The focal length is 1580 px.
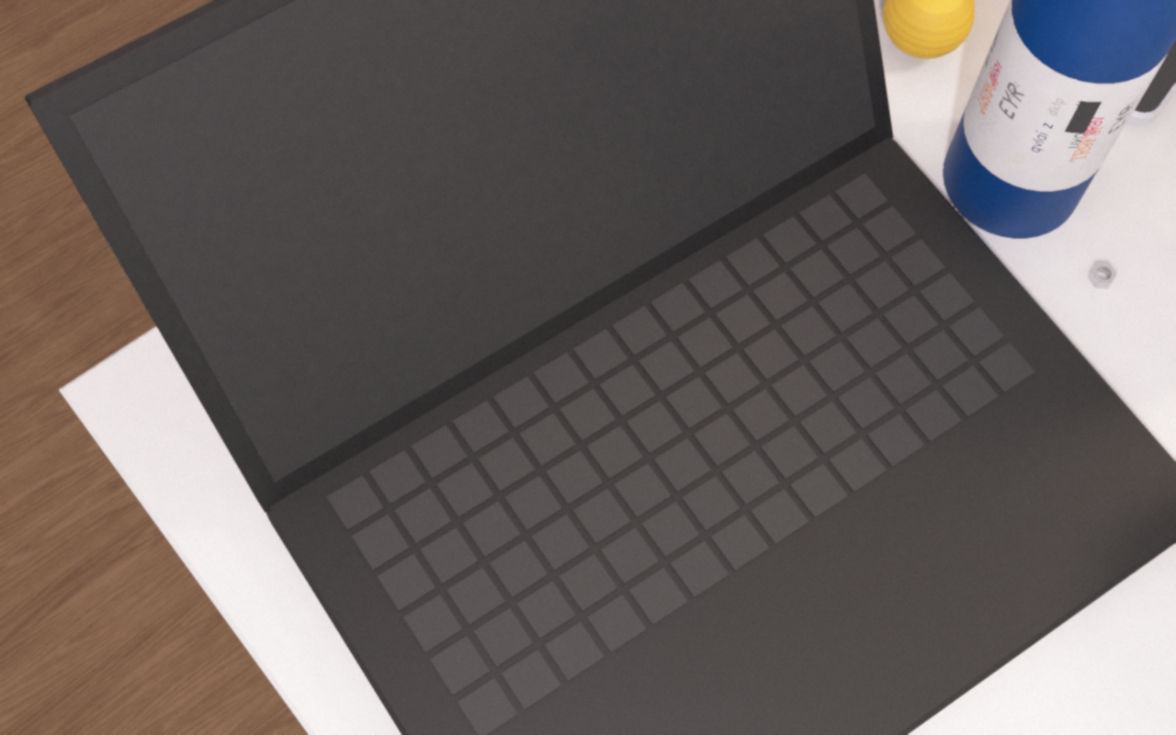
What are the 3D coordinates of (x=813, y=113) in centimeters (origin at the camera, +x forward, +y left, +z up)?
(64.9, -9.3, 10.5)

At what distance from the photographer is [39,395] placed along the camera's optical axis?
137.5 cm

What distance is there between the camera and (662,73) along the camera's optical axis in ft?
1.964

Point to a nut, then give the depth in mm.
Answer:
(1104,270), 665 mm

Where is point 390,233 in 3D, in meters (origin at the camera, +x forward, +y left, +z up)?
(0.571, 0.072, 0.048)

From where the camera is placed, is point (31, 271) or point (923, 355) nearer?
point (923, 355)

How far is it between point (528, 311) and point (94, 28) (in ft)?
3.495

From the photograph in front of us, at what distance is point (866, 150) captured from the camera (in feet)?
2.217

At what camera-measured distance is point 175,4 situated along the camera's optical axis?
1.548 metres

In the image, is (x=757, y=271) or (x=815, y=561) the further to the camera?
(x=757, y=271)

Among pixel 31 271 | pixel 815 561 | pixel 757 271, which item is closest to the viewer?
pixel 815 561

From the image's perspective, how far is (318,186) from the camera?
0.547 meters

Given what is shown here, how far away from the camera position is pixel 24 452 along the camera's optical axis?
53.28 inches

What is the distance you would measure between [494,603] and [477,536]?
0.027m

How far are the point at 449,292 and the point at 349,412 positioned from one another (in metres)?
0.060

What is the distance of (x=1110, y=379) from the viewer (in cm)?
64.6

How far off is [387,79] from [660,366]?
0.545 ft

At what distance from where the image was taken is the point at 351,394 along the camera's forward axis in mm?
598
